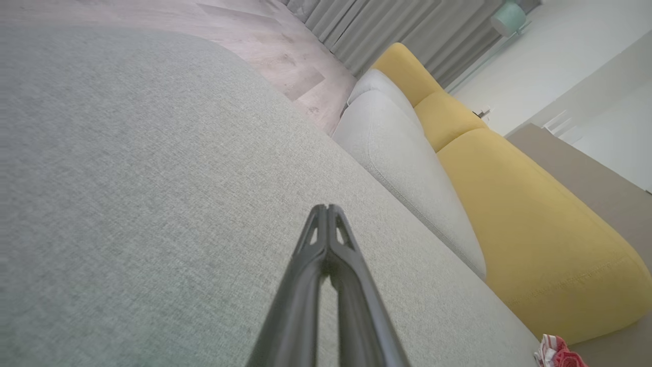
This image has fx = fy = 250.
<question>For this photo, is the spot at pixel x=201, y=114 or the spot at pixel x=486, y=266 closer to the camera?</question>
<answer>The spot at pixel x=201, y=114</answer>
<question>Estimate how far from the lens the spot at pixel x=240, y=210 is. In centimeters, please.</question>
<answer>Approx. 18 cm</answer>
<question>For the spot at pixel x=407, y=27 and the spot at pixel x=487, y=145, which is farther from the camera?</question>
<answer>The spot at pixel x=407, y=27</answer>
<question>How much is the distance from the spot at pixel x=201, y=114 to the spot at pixel x=486, y=266 (centimeters)?</question>
<answer>Approx. 93 cm</answer>
